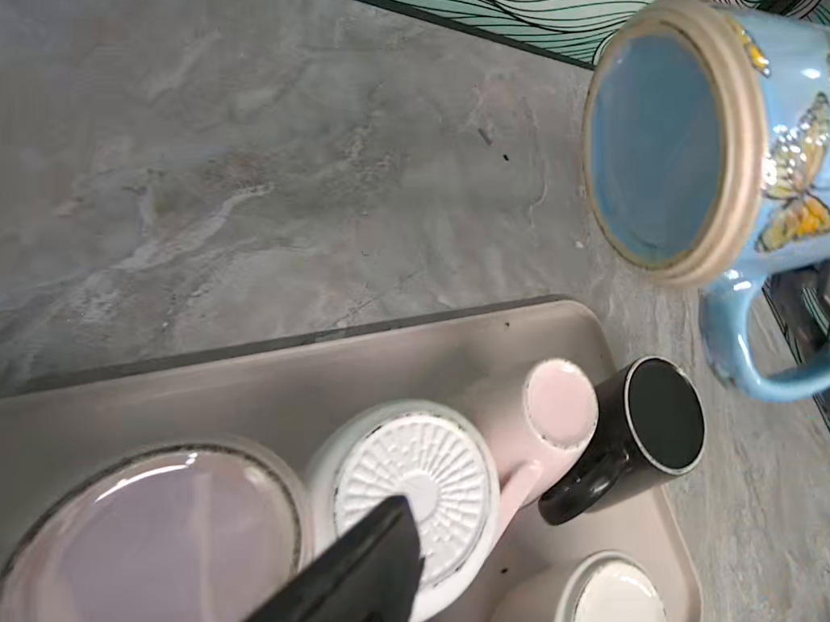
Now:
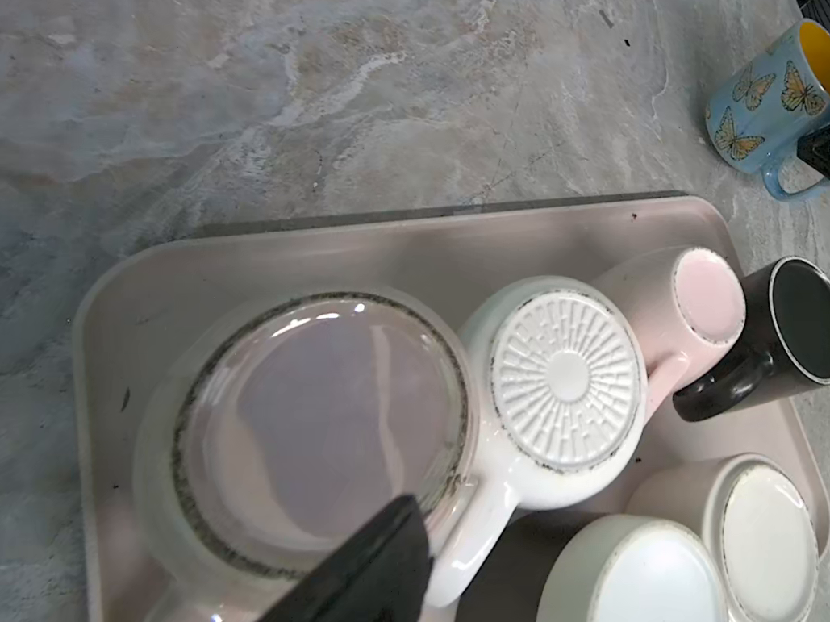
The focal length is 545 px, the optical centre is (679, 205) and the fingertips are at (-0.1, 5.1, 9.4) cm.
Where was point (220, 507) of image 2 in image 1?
out of view
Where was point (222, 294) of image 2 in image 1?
[47, 453]
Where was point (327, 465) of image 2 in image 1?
[145, 620]
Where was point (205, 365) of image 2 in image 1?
[25, 534]
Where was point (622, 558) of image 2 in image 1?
out of view
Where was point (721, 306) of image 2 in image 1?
[573, 412]
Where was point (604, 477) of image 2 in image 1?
[448, 594]
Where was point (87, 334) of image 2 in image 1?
out of view
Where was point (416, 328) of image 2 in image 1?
[251, 472]
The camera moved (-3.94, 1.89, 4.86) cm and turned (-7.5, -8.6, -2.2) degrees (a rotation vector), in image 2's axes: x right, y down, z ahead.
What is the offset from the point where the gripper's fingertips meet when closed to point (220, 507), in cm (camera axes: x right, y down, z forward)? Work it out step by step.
Same point in image 1: out of view, so can't triangulate
Depth by eye ≈ 13.3 cm
Right of the camera ≈ -11.3 cm
Down from the camera ≈ 6.9 cm
Offset = (right, down, depth) - fingertips = (-11.3, 6.9, 13.3) - (-0.1, 5.1, 9.4) = (-11.2, 1.8, 3.9) cm
Between the fingers? no
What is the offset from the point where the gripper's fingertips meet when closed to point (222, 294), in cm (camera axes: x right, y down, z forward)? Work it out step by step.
Same point in image 1: (47, 453)
Lens distortion: small, but non-square pixels can throw off triangulation
Depth by eye ≈ 24.4 cm
Right of the camera ≈ -20.6 cm
Down from the camera ≈ 3.7 cm
Offset = (right, down, depth) - fingertips = (-20.6, 3.7, 24.4) - (-0.1, 5.1, 9.4) = (-20.5, -1.4, 15.0) cm
Between the fingers? no
